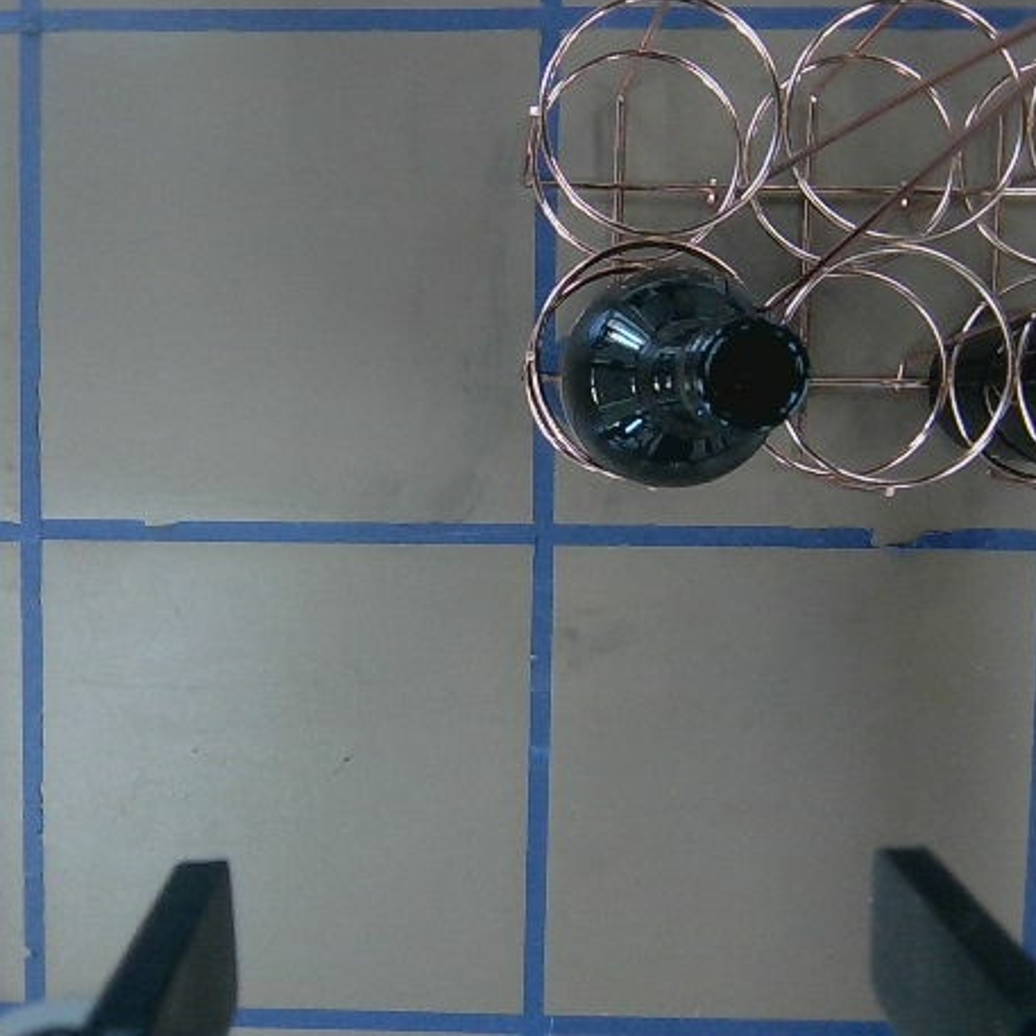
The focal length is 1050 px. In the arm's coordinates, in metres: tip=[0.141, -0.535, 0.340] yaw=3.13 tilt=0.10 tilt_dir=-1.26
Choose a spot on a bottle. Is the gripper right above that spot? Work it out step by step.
Bottle: at (681, 377)
Spot straight below the gripper: (519, 618)
Gap right in the picture ≈ 0.038 m
Gap up in the picture ≈ 0.086 m
Picture right, in the arm's axes = (cos(yaw), sin(yaw)) = (cos(3.13), sin(3.13)) = (-1.000, 0.012)
Picture up, in the arm's axes = (-sin(yaw), cos(yaw)) = (-0.012, -1.000)
Move = gap right * picture right + gap up * picture up = 0.038 * (-1.000, 0.012) + 0.086 * (-0.012, -1.000) = (-0.039, -0.086) m
Goal = tip + move = (0.141, -0.535) + (-0.039, -0.086) = (0.102, -0.621) m
Distance to move = sqrt((-0.039)^2 + (-0.086)^2) = 0.094 m
Lined up (within 0.02 m)? 0.094 >= 0.02, so no
